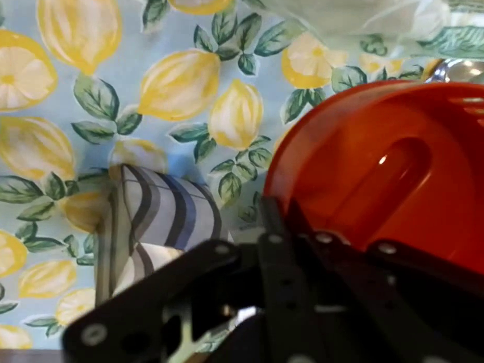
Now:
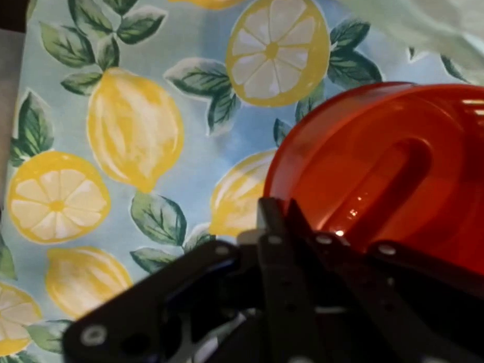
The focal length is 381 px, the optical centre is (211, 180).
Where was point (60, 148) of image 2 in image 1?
[10, 28]
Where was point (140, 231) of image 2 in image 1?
[81, 107]
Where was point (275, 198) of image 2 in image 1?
on the gripper
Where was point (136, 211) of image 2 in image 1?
[79, 90]
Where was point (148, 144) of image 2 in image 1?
[91, 34]
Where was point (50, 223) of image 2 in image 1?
[2, 94]
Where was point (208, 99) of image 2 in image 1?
[144, 1]
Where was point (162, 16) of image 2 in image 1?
out of view
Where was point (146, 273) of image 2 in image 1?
[84, 140]
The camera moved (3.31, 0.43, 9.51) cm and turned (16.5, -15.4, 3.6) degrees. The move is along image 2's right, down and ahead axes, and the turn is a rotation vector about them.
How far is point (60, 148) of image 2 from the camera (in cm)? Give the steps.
Same point in image 1: (10, 28)
Lens distortion: small
Without the rotation = (10, 28) rotated by (-16.5, 15.4, -3.6) degrees = (131, 161)
Disparity in x = 131 - 60 = 71 px
Pixels from centre = 131 - 211 = -80 px
Depth = (focal length * move right - pixels from centre * move ahead) / disparity = (381 * 3.31 - (-80) * 9.51) / 71 = (1261.11 - (-760.8)) / 71 = 2021.91 / 71 = 28.5 cm
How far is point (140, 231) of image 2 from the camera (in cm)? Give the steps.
Same point in image 1: (81, 107)
Lens distortion: small
Without the rotation = (81, 107) rotated by (-16.5, 15.4, -3.6) degrees = (189, 224)
Disparity in x = 189 - 140 = 49 px
Pixels from centre = 189 - 211 = -22 px
Depth = (focal length * move right - pixels from centre * move ahead) / disparity = (381 * 3.31 - (-22) * 9.51) / 49 = (1261.11 - (-209.22)) / 49 = 1470.33 / 49 = 30.0 cm
